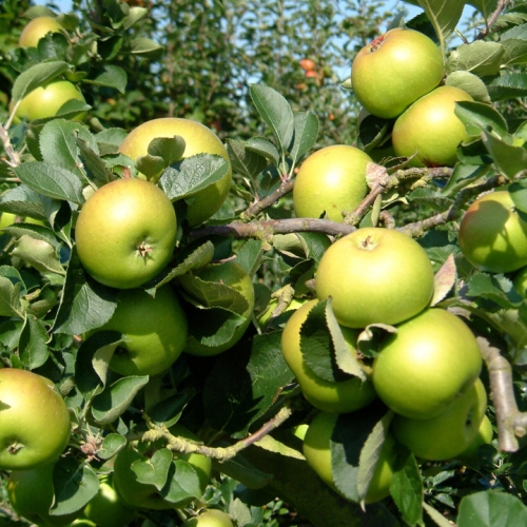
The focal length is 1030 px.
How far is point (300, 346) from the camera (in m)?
0.681
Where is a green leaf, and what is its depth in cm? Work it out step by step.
Pixel: (245, 384)
Edge pixels: (214, 427), (280, 332)
Span in the image = √((280 - 214)² + (427 - 332)²) = 116 px
Real span ≈ 9.1 cm
Depth = focal length · real span / span in the image = 1030 · 9.1 / 116 = 80.8 cm
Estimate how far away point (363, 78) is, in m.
0.880
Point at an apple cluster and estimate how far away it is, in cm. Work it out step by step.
Pixel: (399, 360)
Edge pixels: (353, 232), (423, 460)
Span in the image = √((423 - 353)² + (460 - 232)²) = 239 px
Real span ≈ 15.3 cm
Depth = focal length · real span / span in the image = 1030 · 15.3 / 239 = 65.9 cm
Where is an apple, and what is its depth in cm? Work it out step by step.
Pixel: (375, 277)
Edge pixels: (315, 278), (433, 276)
Span in the image = √((433 - 315)² + (278 - 276)²) = 118 px
Real span ≈ 7.6 cm
Depth = focal length · real span / span in the image = 1030 · 7.6 / 118 = 66.3 cm
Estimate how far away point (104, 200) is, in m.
0.711
